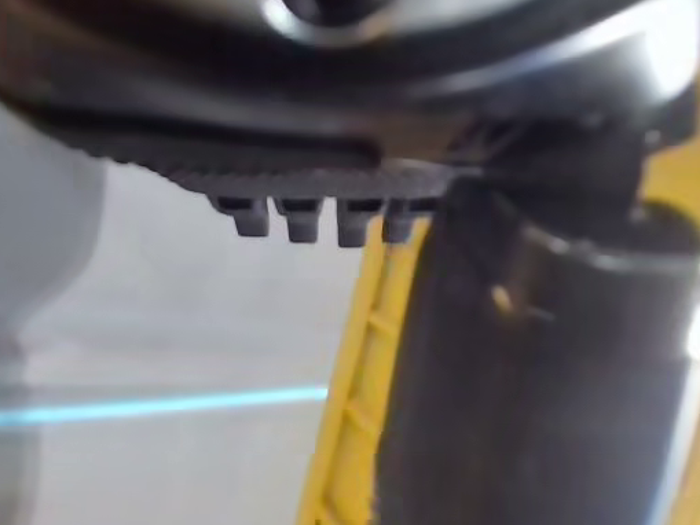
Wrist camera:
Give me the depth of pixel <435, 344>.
5.8 cm

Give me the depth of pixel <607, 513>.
5.1 cm

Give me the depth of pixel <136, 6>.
4.7 cm

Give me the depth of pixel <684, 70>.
4.9 cm

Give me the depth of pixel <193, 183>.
7.5 cm

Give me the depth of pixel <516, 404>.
4.8 cm

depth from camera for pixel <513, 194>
5.2 cm

